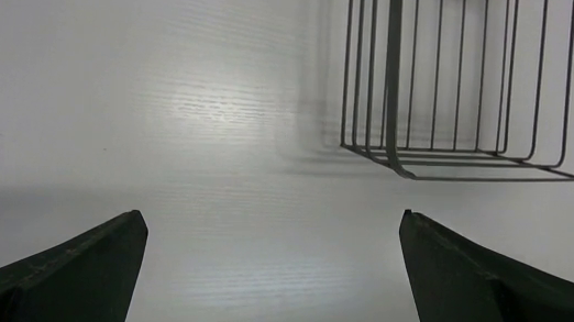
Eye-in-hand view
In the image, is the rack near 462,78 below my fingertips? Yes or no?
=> no
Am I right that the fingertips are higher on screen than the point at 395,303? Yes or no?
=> yes
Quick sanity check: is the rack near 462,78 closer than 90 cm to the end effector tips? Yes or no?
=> yes
